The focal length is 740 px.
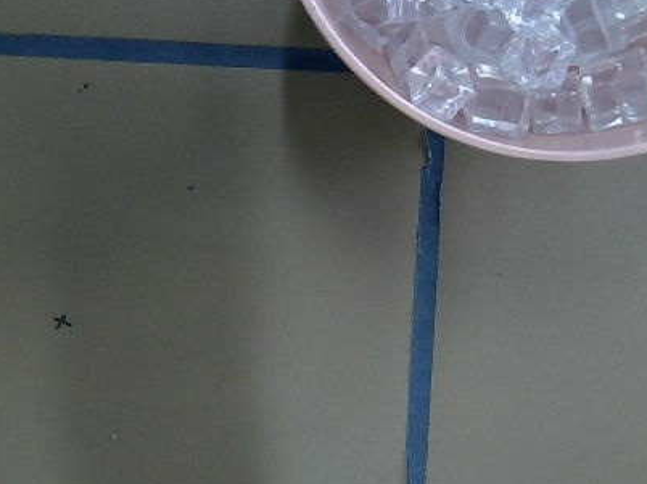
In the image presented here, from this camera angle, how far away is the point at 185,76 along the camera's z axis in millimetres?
342

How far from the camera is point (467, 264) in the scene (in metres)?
0.341

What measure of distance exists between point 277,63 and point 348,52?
9.7 centimetres

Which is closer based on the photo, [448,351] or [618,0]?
[618,0]

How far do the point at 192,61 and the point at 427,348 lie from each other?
16.9 centimetres

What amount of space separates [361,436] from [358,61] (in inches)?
7.07

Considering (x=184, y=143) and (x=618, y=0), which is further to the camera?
(x=184, y=143)

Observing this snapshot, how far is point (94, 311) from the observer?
0.348 meters

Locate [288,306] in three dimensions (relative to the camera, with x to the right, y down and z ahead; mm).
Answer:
(-16, 30, 345)

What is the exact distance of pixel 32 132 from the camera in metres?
0.345

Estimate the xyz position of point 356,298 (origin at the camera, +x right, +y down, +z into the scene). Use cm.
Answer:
(1.5, 2.6, 34.3)

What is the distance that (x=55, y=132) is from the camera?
13.57 inches

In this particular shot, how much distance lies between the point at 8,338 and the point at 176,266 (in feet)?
0.278

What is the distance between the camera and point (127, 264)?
346mm

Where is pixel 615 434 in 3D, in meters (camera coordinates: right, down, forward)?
(0.137, 0.091, 0.342)

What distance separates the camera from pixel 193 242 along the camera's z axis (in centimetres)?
34.5

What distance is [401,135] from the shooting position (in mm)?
340

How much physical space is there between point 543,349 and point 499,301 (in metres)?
0.031

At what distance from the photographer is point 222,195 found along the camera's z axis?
34.4 cm

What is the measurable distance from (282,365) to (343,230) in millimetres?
69
